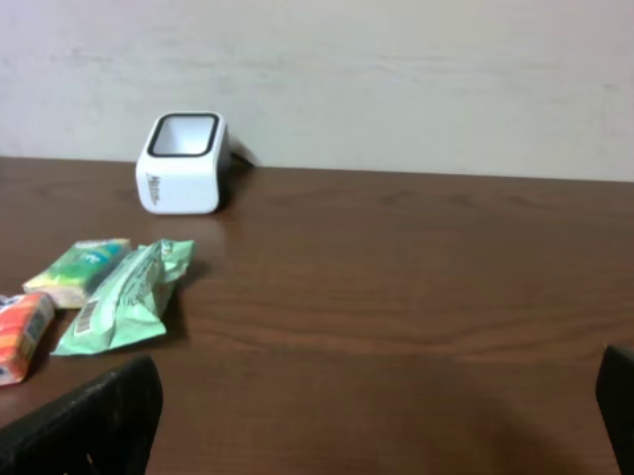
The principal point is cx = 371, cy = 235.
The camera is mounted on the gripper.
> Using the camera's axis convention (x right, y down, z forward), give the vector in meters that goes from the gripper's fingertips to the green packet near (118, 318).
(-0.177, 0.023, 0.203)
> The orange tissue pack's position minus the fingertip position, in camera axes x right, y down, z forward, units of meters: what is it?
(-0.258, 0.026, 0.201)
